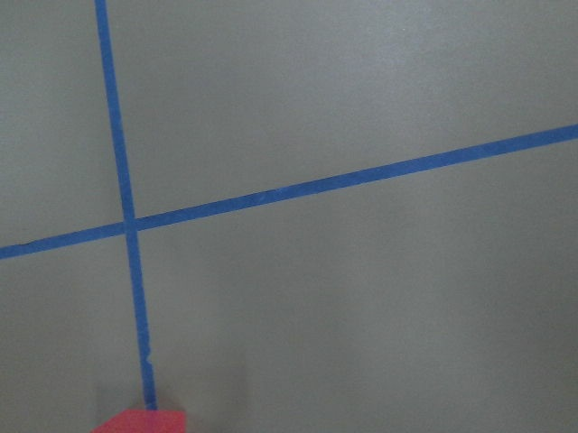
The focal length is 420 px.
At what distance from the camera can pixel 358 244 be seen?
306 millimetres

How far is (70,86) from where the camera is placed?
1.173 ft

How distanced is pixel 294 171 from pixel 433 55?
13.4cm

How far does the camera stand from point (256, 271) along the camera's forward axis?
316mm

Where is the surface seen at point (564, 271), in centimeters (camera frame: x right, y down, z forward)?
(18.7, 3.9, 28.1)

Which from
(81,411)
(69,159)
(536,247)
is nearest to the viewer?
(536,247)

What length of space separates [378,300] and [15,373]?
0.981 ft

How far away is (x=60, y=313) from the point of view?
1.111 ft

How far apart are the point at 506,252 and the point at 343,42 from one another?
195 mm

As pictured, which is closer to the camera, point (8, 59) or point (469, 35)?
point (469, 35)

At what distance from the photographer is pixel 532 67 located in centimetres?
29.7

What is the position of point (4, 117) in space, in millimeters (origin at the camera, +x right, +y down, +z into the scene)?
(-250, -86, 365)

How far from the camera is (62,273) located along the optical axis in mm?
342

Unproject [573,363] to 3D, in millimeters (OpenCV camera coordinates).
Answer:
(189, 99, 275)

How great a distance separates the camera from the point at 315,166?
31.6cm

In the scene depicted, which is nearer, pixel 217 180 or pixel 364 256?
pixel 364 256

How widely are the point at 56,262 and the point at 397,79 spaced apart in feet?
1.016

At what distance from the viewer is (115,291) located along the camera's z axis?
0.333 m

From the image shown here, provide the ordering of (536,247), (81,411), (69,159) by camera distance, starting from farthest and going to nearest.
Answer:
(69,159) → (81,411) → (536,247)

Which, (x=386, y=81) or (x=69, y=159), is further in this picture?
(x=69, y=159)

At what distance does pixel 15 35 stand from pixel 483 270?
1.437 ft

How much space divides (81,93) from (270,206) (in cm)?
19.3

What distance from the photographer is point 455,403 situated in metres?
0.285
